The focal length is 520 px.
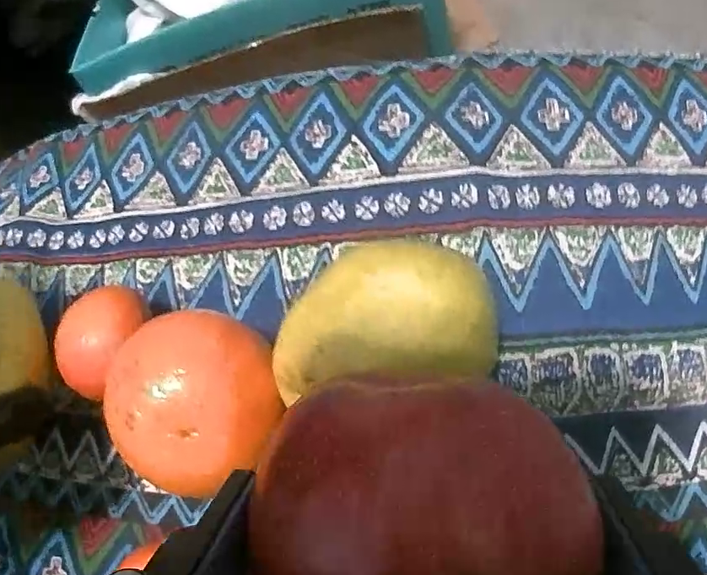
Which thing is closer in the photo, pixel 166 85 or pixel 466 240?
pixel 466 240

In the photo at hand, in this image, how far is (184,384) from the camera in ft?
0.48

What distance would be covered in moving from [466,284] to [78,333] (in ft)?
0.46

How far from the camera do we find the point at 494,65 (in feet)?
0.75

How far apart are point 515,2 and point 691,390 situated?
98.9cm

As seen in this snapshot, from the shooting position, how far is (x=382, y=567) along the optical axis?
2.91 inches

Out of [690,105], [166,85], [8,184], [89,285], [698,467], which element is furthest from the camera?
[166,85]

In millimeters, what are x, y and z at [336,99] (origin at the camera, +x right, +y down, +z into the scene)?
(-10, -90, 239)

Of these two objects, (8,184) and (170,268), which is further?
(8,184)

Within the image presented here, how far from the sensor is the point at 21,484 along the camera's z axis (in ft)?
0.62

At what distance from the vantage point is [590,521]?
0.08 m

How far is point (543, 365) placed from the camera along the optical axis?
17.9cm

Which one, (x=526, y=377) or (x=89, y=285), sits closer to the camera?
(x=526, y=377)

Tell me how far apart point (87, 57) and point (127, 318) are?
391 millimetres

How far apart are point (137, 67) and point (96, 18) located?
0.13m

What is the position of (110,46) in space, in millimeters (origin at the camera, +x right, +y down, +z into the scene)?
(-266, -263, 475)

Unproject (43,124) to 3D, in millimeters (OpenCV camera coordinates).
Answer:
(-510, -275, 713)

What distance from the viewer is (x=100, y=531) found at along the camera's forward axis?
178 mm

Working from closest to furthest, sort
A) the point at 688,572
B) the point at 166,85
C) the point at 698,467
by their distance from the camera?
the point at 688,572, the point at 698,467, the point at 166,85

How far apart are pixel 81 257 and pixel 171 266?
59 mm

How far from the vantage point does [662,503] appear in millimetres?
143

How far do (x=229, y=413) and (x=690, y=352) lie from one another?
0.17 m

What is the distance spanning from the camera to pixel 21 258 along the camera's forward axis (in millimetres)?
245
